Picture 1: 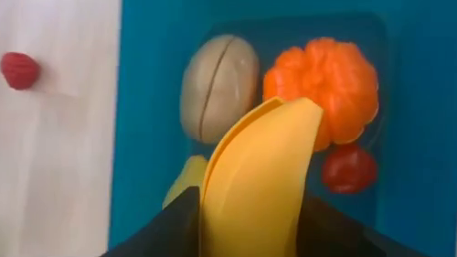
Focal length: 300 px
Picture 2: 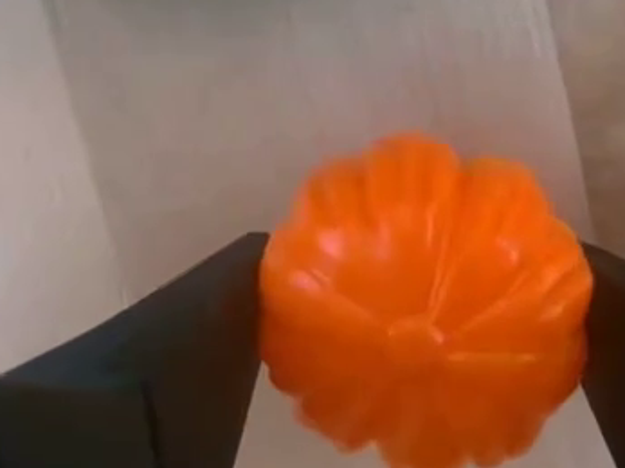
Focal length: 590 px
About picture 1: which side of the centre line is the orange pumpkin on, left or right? right
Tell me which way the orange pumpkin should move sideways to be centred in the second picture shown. left
